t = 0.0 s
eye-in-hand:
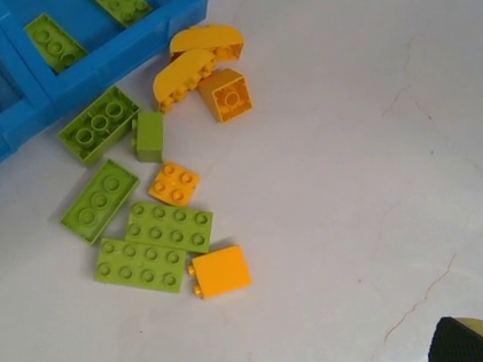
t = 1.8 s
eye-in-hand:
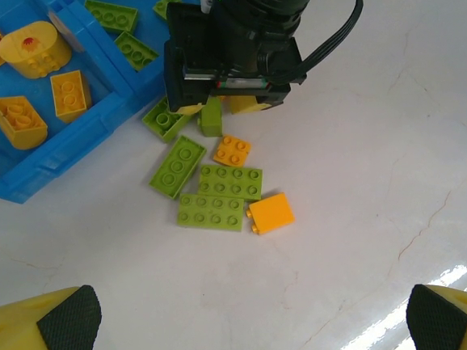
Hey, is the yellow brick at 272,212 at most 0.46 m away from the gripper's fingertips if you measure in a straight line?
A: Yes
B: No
A

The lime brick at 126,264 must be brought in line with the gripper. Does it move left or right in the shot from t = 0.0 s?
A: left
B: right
B

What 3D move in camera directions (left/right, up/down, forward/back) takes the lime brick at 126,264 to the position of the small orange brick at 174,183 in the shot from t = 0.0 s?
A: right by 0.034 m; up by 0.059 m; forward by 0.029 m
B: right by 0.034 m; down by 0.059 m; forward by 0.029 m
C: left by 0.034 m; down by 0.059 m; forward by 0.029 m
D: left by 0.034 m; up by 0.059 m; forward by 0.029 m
A

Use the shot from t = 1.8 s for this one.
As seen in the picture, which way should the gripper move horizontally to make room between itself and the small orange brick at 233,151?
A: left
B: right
B

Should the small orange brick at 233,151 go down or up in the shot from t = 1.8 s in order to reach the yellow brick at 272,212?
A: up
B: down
B

